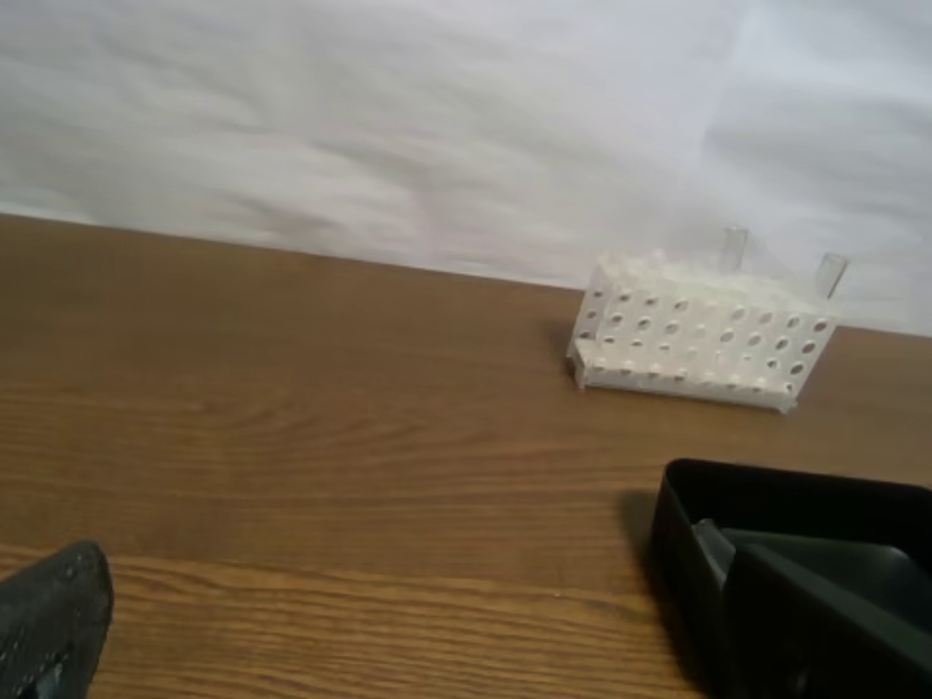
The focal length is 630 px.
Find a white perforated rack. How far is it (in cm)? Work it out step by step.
Pixel: (690, 331)
Endpoints: (585, 299), (834, 328)
Span in pixels = sqrt((834 - 585)^2 + (328 - 299)^2) = 251 px
Actual span ≈ 18.5 cm
Distance from the camera = focal length * actual span / span in pixels = 630 * 18.5 / 251 = 46.4 cm
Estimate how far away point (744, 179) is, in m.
0.595
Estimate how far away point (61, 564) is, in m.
0.085
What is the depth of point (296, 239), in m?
0.620
